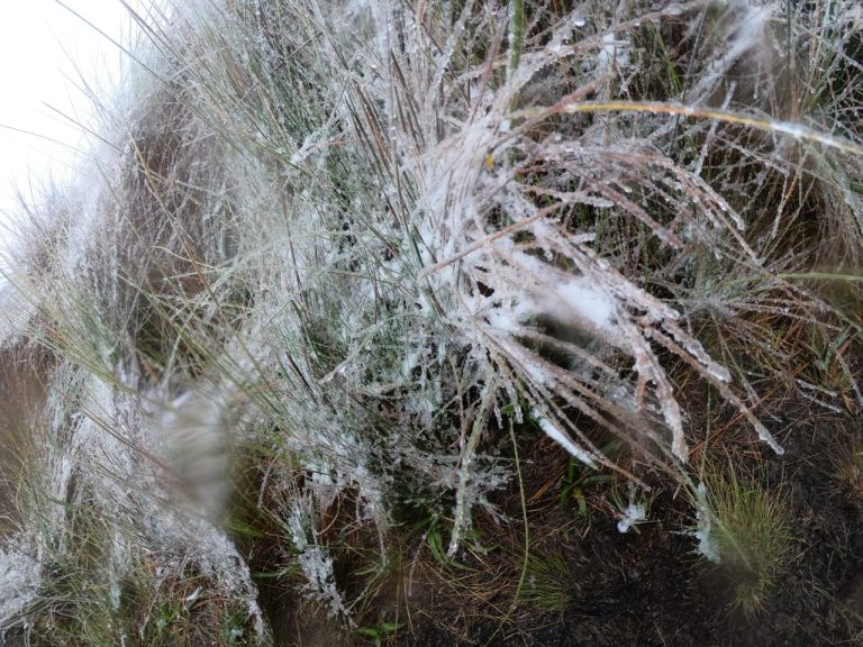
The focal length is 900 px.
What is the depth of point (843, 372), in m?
0.998
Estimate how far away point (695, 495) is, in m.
0.990
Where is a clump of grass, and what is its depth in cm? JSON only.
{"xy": [747, 536], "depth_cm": 97.8}
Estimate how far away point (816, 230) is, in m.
1.022
